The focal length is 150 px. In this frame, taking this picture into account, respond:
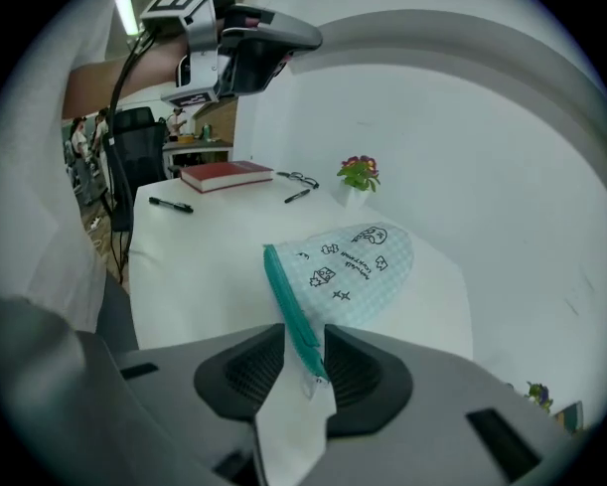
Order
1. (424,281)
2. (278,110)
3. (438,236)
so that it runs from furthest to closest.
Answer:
(278,110) > (438,236) > (424,281)

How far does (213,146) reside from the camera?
1.358 m

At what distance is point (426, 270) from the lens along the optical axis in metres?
0.267

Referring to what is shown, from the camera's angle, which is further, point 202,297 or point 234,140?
point 234,140

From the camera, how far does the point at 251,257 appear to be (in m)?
0.195

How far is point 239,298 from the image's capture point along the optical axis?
0.477 feet

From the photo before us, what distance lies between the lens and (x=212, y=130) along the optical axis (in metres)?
2.178

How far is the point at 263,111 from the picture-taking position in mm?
730

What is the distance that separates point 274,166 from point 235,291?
1041 mm

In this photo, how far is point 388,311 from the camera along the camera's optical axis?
0.558 ft

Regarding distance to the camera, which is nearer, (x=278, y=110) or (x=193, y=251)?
(x=193, y=251)

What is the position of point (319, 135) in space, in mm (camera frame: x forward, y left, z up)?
(675, -80, 546)

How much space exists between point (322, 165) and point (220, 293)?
29.34 inches

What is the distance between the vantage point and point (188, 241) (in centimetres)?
19.3

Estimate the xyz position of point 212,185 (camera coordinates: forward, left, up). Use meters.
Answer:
(0.333, 0.229, 0.147)

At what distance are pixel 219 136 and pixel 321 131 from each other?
223.3 centimetres

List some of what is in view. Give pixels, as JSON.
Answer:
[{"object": "teal zipper", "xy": [281, 281]}]

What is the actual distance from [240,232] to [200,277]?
10.3cm
